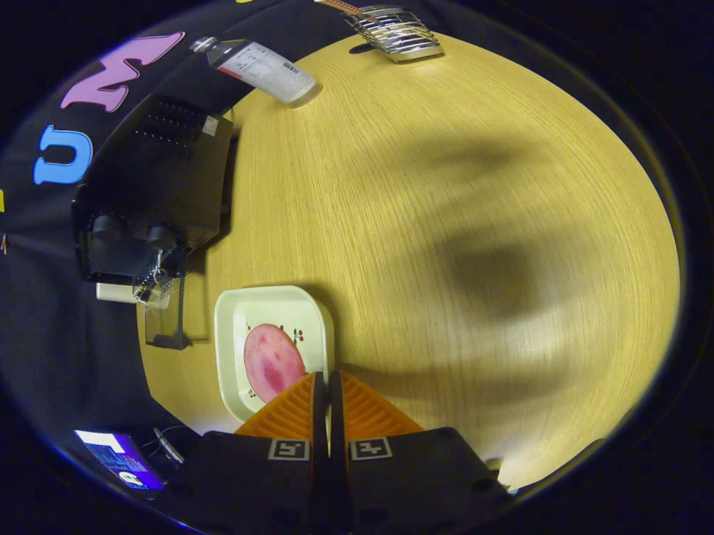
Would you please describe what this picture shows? A gripper with orange fingers reaches over a round wooden table towards a pale dish holding a pink oval item, with a black appliance, a bottle and a shiny metal object around the table's edge.
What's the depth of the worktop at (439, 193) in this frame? 14.7 centimetres
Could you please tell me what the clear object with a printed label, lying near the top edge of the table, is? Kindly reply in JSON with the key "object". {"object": "bottle"}
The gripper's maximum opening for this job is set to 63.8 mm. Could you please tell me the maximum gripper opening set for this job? The maximum gripper opening is set to 63.8 mm.
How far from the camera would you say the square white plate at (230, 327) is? 20.7 centimetres
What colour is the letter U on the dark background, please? Light blue
